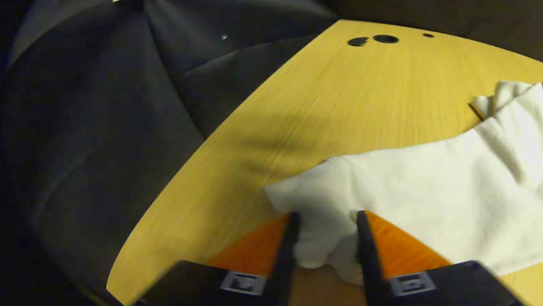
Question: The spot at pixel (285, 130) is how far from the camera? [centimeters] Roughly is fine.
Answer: 22 cm

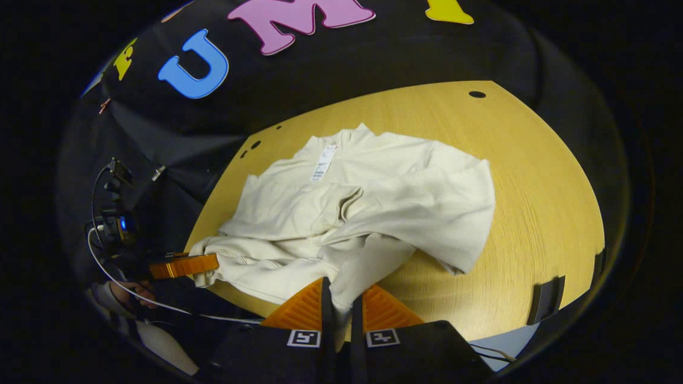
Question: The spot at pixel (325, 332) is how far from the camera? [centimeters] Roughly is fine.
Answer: 7 cm

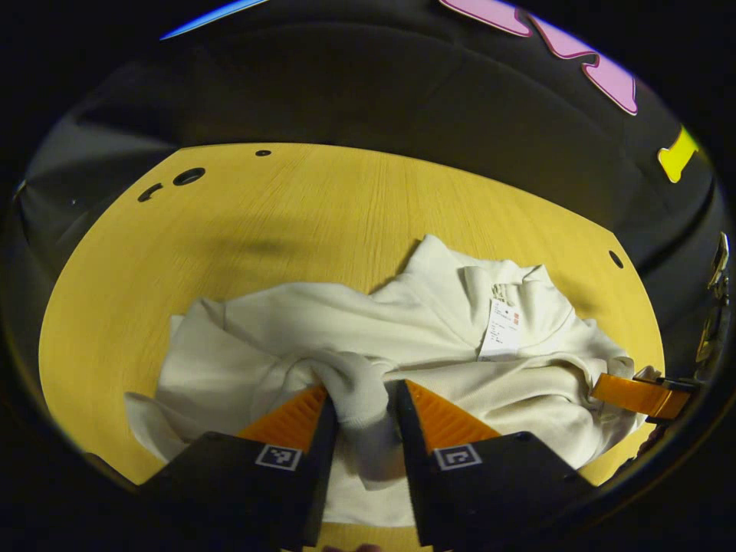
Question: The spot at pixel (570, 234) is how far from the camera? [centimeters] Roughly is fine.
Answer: 32 cm

